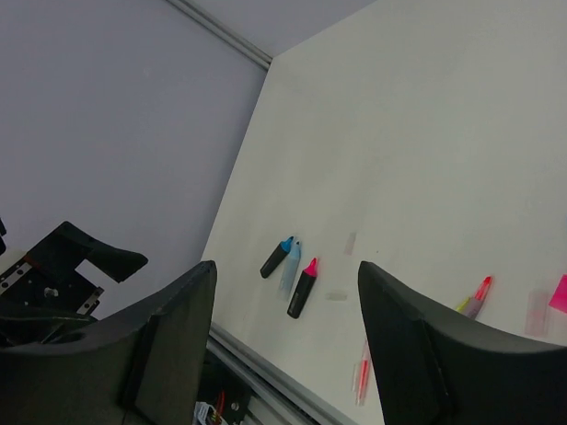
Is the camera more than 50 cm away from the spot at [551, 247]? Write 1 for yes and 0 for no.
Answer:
0
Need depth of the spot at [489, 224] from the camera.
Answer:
37.4 cm.
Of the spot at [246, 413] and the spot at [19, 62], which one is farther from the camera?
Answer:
The spot at [19, 62].
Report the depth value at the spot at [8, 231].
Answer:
73.1 cm.
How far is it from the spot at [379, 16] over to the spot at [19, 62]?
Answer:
71.0 cm.
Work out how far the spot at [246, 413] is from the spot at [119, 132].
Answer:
65.3 cm.
